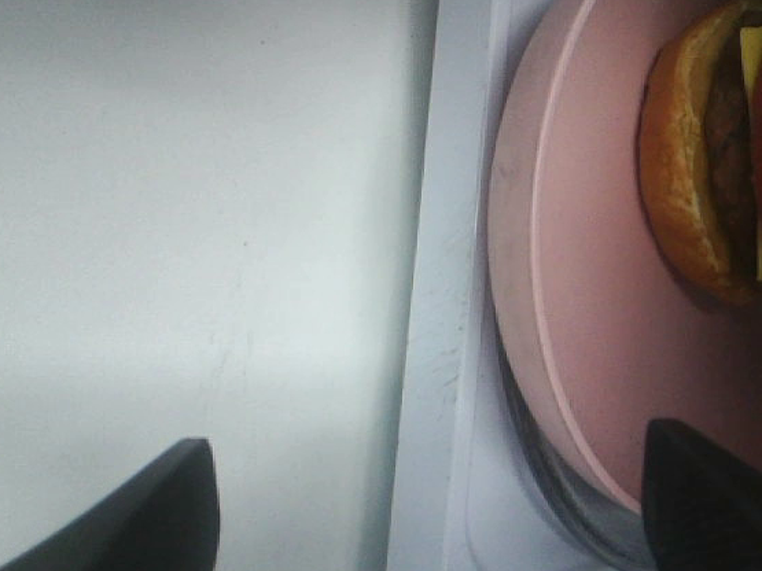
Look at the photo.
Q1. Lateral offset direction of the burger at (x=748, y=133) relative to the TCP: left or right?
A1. right

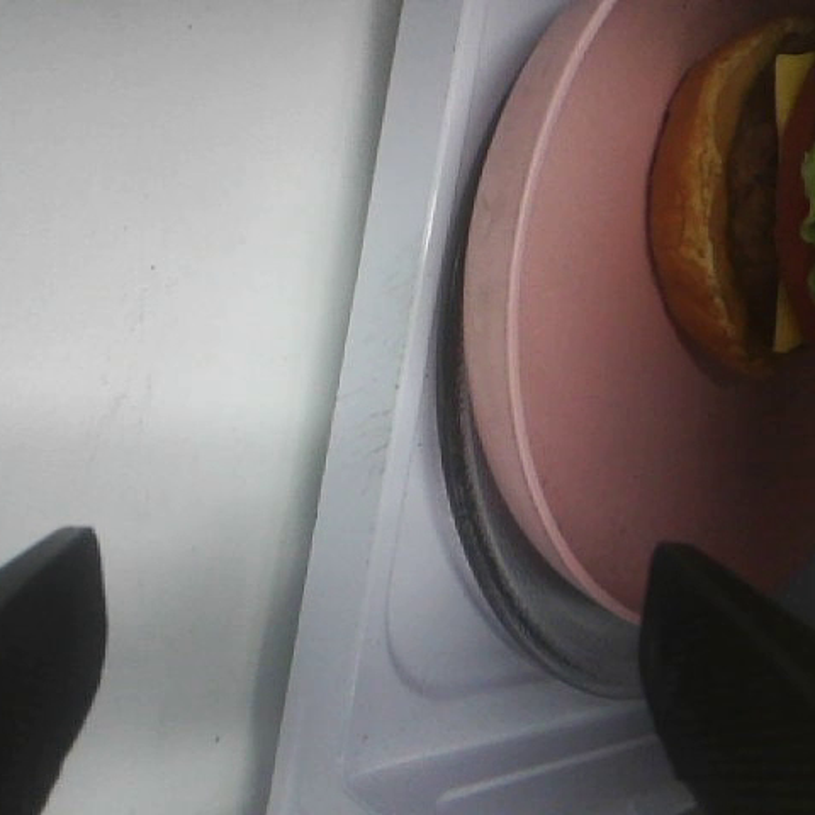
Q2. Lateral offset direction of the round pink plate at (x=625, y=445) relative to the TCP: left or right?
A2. right

